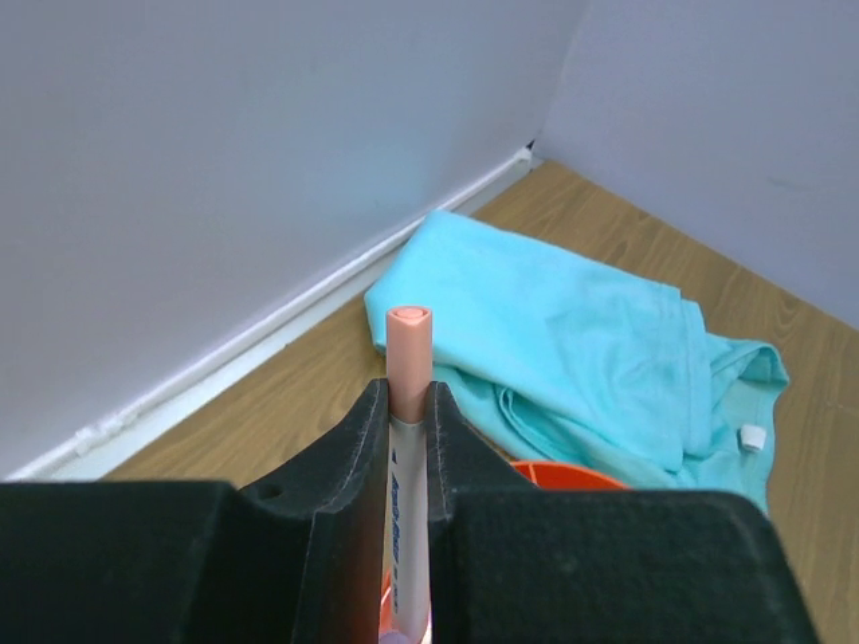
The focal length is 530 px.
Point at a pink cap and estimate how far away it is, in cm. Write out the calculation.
Location: (410, 322)
Edges: (409, 306), (409, 421)
Apparent size = 421 − 306 = 115 px
Physical size ≈ 3.2 cm
Distance = focal length × physical size ÷ apparent size = 530 × 3.2 ÷ 115 = 14.7 cm
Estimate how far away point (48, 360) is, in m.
0.263
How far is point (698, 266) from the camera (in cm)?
52.9
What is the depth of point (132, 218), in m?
0.256
